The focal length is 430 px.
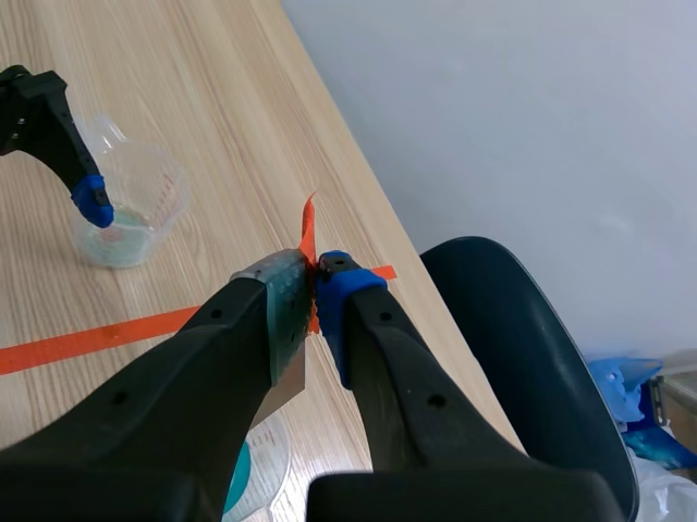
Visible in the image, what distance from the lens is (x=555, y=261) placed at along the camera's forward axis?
4.367 ft

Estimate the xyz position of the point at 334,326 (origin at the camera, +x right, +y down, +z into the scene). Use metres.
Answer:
(-0.005, 0.018, 0.111)

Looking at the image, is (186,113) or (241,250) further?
(186,113)

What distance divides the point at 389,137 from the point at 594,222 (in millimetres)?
632

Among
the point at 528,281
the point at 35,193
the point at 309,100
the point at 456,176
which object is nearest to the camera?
the point at 35,193

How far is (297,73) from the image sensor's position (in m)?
0.70

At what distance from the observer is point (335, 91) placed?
975 millimetres

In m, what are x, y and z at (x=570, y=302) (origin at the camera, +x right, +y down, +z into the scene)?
(0.752, 0.155, 1.484)

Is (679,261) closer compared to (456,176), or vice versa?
(456,176)

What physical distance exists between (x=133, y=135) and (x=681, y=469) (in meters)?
2.37

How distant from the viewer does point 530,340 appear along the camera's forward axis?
0.58 m

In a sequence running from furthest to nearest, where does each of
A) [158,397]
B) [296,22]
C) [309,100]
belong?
1. [296,22]
2. [309,100]
3. [158,397]

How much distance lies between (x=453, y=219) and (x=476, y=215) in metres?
0.07

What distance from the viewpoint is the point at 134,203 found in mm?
423

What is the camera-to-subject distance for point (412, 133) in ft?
3.41

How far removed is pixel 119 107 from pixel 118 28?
140 millimetres

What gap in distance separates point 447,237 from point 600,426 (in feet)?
2.67

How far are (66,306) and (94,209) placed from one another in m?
0.14

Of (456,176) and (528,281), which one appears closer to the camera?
(528,281)

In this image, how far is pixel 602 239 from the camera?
4.056 feet

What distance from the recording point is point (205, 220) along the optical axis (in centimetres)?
46.2

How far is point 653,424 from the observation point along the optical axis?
5.600 feet

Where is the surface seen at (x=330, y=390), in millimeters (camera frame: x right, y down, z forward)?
(-25, 136, 437)
